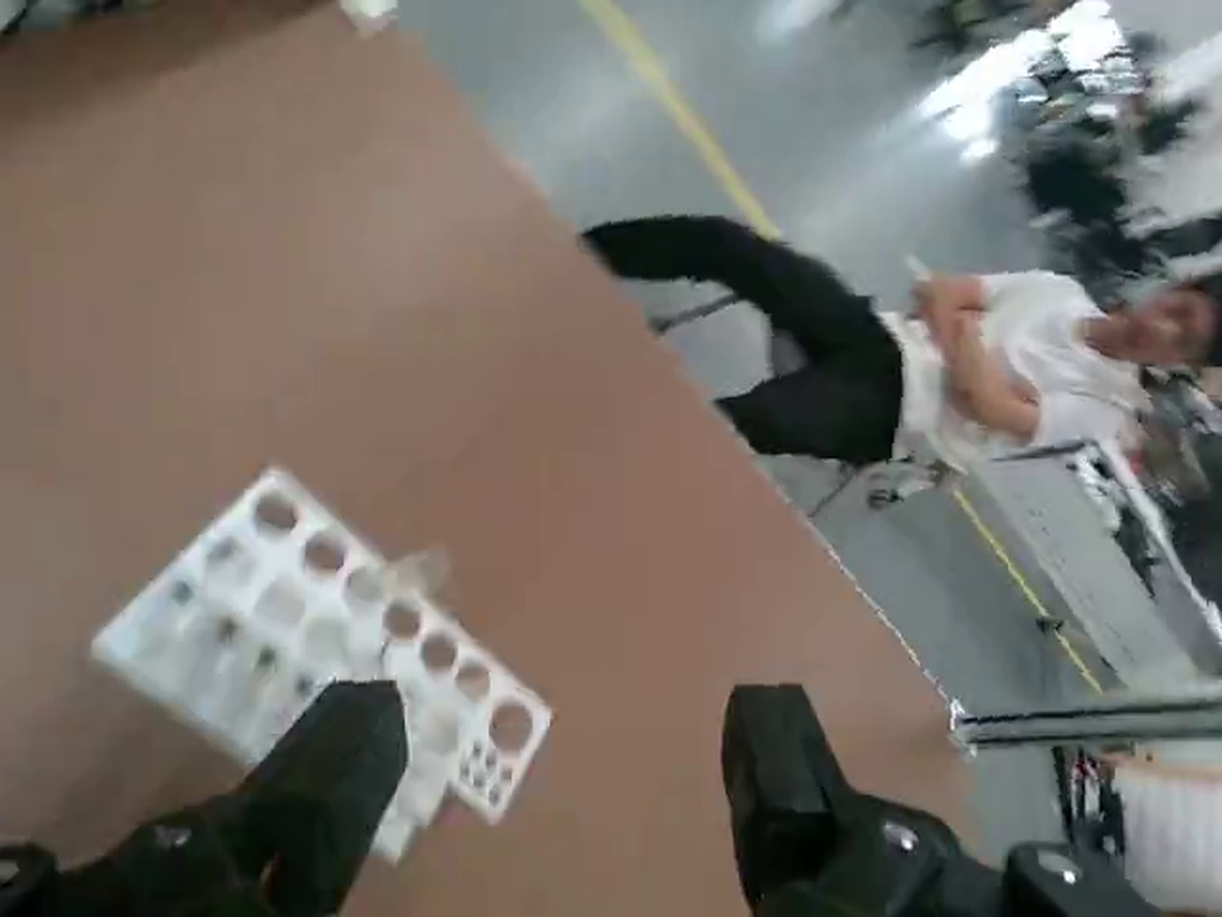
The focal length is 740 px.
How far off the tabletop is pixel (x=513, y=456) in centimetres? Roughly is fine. 0 centimeters
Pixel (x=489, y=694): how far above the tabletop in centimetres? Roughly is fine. 10 centimeters
